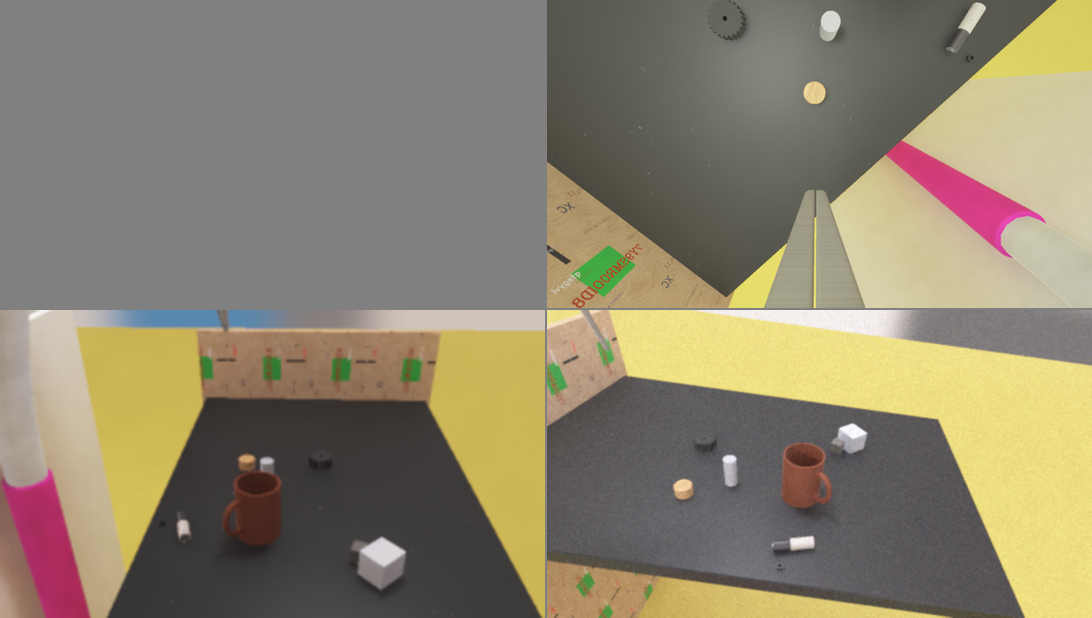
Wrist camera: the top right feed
range to the battery at pixel (965, 27)	351 millimeters
the nut at pixel (973, 57) camera depth	375 millimeters
d(the nut at pixel (973, 57), the surface at (622, 206))	592 millimeters
estimated depth of the cylinder at pixel (814, 93)	362 millimeters
the gear at pixel (726, 19) z-depth	349 millimeters
d(the battery at pixel (965, 27), the gear at pixel (726, 19))	329 millimeters
the surface at (1075, 220) camera depth	453 millimeters
